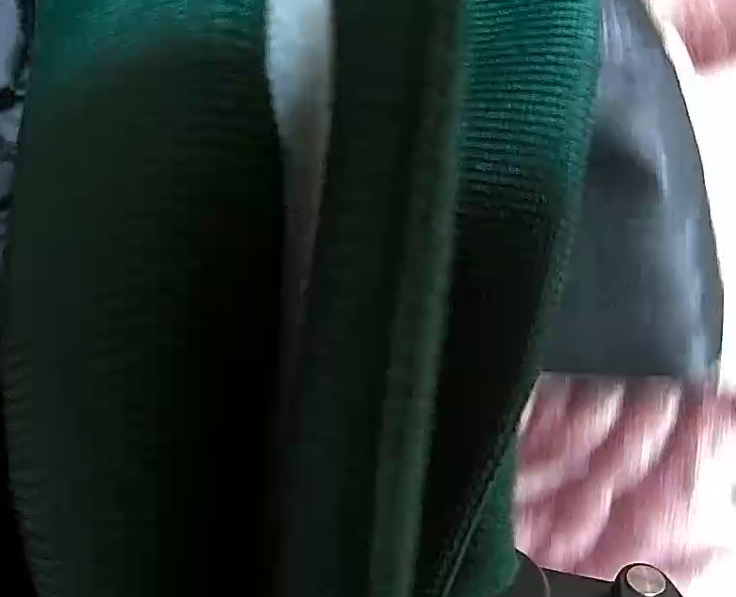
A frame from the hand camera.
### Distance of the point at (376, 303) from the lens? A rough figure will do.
roughly 5 centimeters

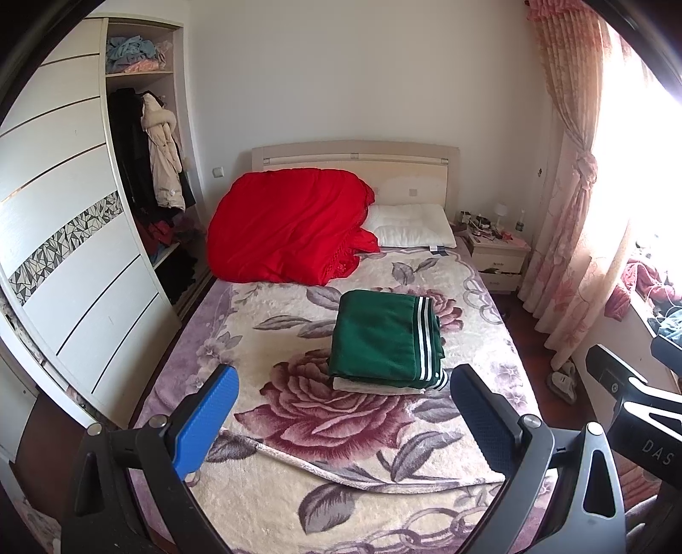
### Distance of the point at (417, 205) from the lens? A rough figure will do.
roughly 158 centimeters

